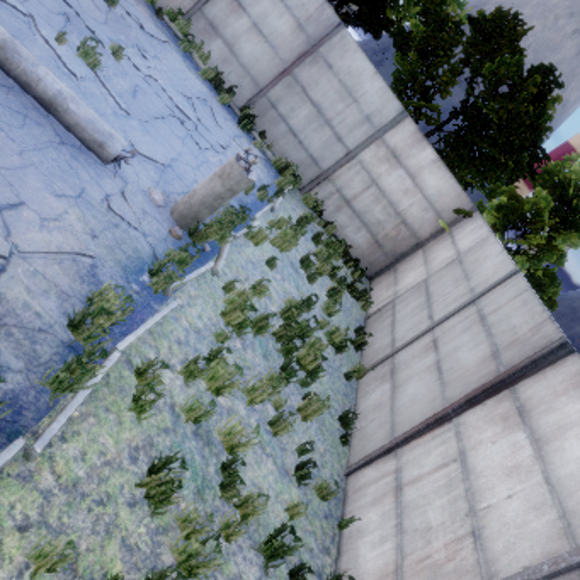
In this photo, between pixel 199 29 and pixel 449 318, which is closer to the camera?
pixel 449 318

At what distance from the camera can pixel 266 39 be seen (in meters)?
14.6

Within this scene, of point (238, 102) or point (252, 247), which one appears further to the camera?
point (238, 102)

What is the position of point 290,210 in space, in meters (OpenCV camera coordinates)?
(0.01, -2.11, 13.96)

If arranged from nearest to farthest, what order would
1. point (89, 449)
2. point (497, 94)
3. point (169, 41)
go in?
point (89, 449) → point (169, 41) → point (497, 94)

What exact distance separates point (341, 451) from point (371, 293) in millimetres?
7160

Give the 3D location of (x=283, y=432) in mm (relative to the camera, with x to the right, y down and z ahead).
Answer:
(-82, 1834, 7250)

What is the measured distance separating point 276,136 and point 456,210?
5495 millimetres

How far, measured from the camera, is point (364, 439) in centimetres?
888

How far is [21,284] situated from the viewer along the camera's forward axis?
527cm

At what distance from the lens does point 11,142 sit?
631 centimetres

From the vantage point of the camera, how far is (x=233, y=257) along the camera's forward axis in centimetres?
954

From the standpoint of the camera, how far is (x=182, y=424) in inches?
239

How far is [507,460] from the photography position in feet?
20.8

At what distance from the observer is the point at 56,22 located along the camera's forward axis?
29.7ft

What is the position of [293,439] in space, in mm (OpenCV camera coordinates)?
(54, 2058, 7766)

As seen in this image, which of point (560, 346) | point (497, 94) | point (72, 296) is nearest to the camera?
point (72, 296)

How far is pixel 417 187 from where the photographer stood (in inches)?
598

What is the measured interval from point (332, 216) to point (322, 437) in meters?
8.68

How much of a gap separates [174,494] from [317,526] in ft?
7.95

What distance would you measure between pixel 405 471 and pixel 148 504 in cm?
373

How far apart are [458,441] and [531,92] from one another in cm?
1359

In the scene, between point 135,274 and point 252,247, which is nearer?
point 135,274
